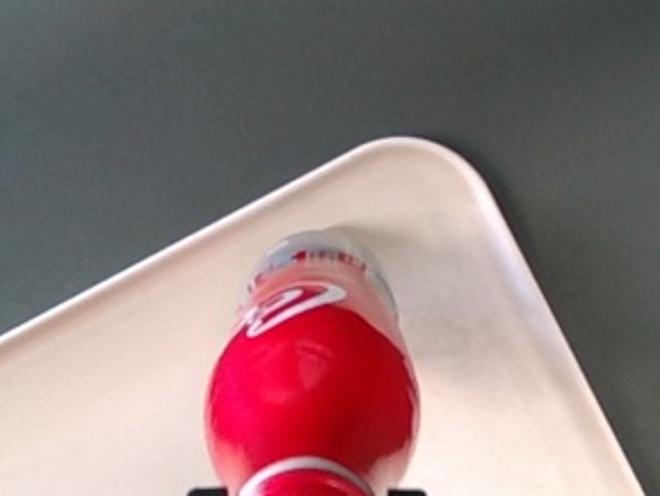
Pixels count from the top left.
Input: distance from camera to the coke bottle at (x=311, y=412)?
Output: 157 millimetres or so.
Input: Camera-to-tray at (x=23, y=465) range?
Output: Approximately 336 millimetres.
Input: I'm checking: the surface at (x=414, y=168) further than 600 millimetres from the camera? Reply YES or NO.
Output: NO
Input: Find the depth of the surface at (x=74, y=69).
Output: The surface at (x=74, y=69) sits about 332 millimetres away.
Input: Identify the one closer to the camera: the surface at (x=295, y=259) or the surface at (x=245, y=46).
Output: The nearer one is the surface at (x=295, y=259).
